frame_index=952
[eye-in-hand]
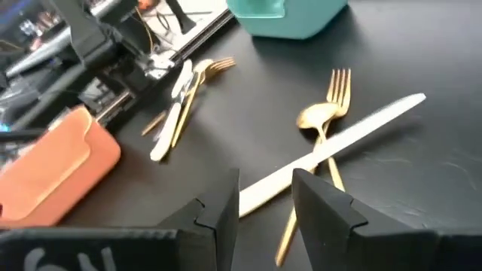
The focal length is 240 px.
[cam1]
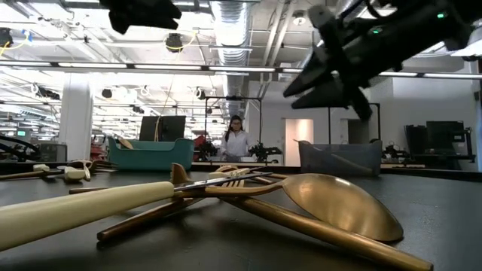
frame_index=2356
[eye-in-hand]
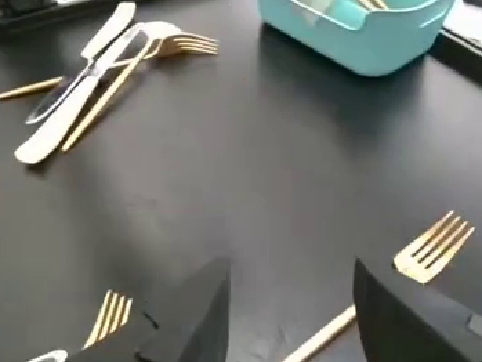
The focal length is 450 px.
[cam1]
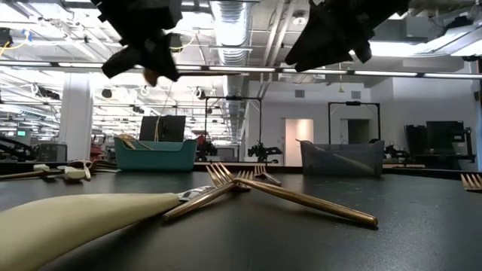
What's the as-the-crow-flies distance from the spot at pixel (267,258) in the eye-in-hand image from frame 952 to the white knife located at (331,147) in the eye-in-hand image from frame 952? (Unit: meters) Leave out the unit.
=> 0.115
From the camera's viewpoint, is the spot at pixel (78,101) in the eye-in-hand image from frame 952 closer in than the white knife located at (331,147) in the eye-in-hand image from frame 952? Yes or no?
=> No
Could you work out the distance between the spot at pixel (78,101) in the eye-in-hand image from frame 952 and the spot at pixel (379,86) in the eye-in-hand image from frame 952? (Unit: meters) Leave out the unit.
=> 0.858
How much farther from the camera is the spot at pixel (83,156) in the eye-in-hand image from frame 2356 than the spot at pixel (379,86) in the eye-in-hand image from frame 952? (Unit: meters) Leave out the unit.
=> 0.105
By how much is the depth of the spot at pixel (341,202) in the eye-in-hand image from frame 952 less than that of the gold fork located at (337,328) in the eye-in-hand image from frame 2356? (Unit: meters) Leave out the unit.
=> 0.201
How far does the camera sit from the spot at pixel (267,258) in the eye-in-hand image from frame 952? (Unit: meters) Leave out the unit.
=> 0.201
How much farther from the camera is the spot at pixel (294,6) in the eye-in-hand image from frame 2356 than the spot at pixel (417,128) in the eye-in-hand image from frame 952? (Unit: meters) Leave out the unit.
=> 0.231
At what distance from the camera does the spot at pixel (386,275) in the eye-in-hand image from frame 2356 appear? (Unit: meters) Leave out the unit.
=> 0.092
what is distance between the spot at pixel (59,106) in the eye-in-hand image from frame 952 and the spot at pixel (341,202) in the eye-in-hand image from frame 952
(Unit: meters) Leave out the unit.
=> 0.907
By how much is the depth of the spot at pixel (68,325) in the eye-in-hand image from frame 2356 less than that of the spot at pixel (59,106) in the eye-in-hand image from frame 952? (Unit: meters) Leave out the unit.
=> 0.470
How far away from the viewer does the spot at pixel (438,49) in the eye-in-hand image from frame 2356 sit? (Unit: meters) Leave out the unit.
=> 0.485
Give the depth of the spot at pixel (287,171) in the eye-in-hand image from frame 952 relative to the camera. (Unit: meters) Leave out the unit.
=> 0.212
